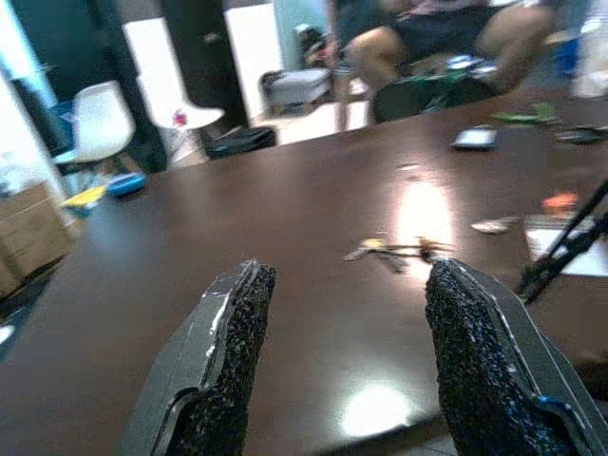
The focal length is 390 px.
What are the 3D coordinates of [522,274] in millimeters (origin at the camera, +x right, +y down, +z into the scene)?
(197, 42, 355)

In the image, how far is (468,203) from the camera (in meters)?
0.486

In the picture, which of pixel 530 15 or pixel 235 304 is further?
pixel 530 15

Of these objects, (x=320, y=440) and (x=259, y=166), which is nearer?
(x=320, y=440)

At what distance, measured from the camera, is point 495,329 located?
0.076 metres

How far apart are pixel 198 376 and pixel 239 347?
1.2 cm

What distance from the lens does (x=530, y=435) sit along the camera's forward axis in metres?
0.062

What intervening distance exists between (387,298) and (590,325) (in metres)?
0.157

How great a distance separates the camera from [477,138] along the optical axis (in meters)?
0.670

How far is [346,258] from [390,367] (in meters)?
0.152

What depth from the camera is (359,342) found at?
320 millimetres

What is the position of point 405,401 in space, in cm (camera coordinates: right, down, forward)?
(6.7, 11.9, 26.7)

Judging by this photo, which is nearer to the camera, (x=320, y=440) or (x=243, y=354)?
(x=243, y=354)

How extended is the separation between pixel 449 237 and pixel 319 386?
0.752 ft

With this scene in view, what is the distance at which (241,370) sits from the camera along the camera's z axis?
78 millimetres

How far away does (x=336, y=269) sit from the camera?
41.1 centimetres

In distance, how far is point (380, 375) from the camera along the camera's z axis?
0.947ft

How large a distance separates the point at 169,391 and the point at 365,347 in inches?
10.56

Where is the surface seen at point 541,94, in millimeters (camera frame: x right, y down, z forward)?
(516, -296, 852)

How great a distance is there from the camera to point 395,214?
1.613ft

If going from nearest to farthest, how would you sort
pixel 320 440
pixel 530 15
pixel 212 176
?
1. pixel 320 440
2. pixel 212 176
3. pixel 530 15

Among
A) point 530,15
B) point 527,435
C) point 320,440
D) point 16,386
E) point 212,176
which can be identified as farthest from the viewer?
point 530,15
